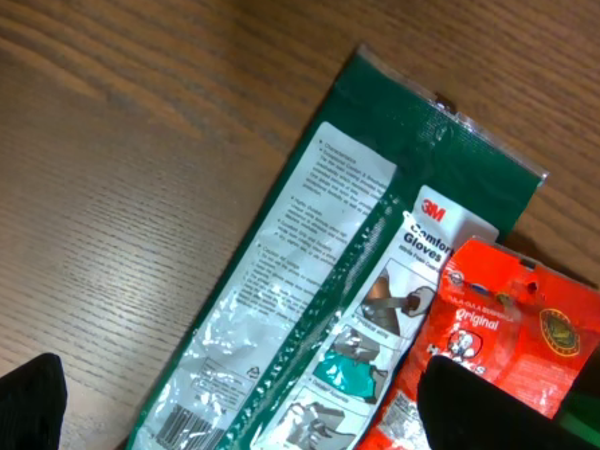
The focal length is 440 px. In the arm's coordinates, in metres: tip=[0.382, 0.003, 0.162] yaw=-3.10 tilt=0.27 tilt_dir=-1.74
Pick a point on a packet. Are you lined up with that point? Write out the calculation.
Packet: pixel (399, 183)
Going straight down, the gripper lands at: (221, 226)
Offset right in the image: about 0.102 m
Offset up in the image: about 0.028 m
Image right, in the arm's axes = (cos(yaw), sin(yaw)) = (cos(-3.10), sin(-3.10)) = (-0.999, -0.042)
Image up, in the arm's axes = (-sin(yaw), cos(yaw)) = (0.042, -0.999)
Move = offset right * image right + offset up * image up = 0.102 * (-0.999, -0.042) + 0.028 * (0.042, -0.999) = (-0.101, -0.032) m
Target = tip + move = (0.382, 0.003) + (-0.101, -0.032) = (0.281, -0.029) m
Length of the move = sqrt((-0.101)^2 + (-0.032)^2) = 0.106 m
Lined up (within 0.02 m)? 0.106 >= 0.02, so no
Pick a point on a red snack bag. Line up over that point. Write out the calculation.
Red snack bag: pixel (514, 323)
Going straight down, the gripper lands at: (221, 226)
Offset right in the image: about 0.168 m
Offset up in the image: about -0.050 m
Image right, in the arm's axes = (cos(yaw), sin(yaw)) = (cos(-3.10), sin(-3.10)) = (-0.999, -0.042)
Image up, in the arm's axes = (-sin(yaw), cos(yaw)) = (0.042, -0.999)
Move = offset right * image right + offset up * image up = 0.168 * (-0.999, -0.042) + (-0.050) * (0.042, -0.999) = (-0.170, 0.043) m
Target = tip + move = (0.382, 0.003) + (-0.170, 0.043) = (0.212, 0.046) m
Length of the move = sqrt((-0.170)^2 + 0.043^2) = 0.175 m
Already lined up (within 0.02 m)? 0.175 >= 0.02, so no
